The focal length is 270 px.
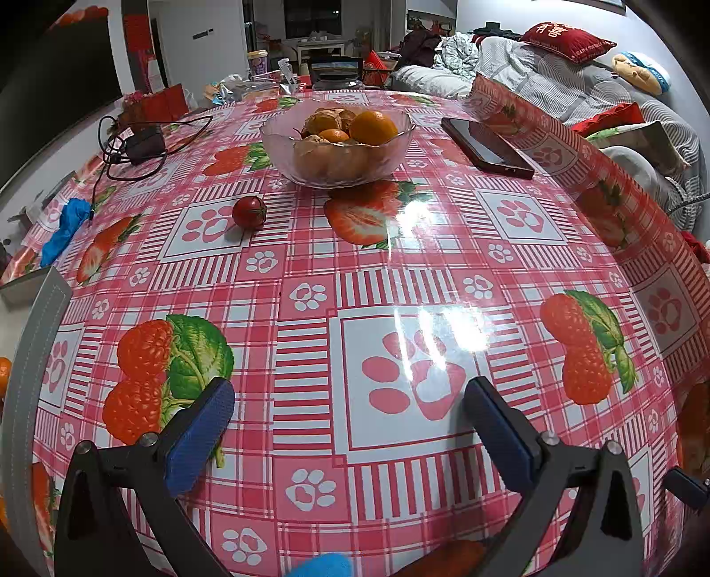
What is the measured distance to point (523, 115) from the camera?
11.04 inches

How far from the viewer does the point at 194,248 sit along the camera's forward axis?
0.166m

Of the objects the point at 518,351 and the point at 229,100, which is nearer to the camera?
the point at 518,351

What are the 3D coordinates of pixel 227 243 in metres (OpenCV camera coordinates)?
(-0.080, -0.040, 0.167)

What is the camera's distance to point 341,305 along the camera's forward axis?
0.137 metres

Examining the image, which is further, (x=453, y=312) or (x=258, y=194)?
(x=258, y=194)

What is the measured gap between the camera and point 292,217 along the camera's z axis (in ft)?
0.589

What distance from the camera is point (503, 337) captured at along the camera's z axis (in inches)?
4.93

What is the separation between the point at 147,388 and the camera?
0.108 metres

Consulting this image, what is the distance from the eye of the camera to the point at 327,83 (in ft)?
1.944

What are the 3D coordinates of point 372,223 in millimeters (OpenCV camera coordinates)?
(16, -52, 174)

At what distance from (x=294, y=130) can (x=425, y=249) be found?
169 millimetres

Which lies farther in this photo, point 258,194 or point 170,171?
point 170,171

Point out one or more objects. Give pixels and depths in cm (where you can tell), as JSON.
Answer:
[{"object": "small red fruit", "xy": [249, 212], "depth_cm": 16.0}, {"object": "black phone", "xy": [486, 142], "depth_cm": 26.2}, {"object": "glass bowl", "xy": [337, 167]}, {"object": "orange fruit", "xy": [3, 371]}, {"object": "blue cloth", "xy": [67, 227]}]

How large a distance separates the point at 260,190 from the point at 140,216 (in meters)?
0.128

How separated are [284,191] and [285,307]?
0.114 m

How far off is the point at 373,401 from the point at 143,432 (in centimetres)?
11.4

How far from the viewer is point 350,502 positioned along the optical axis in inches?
3.32
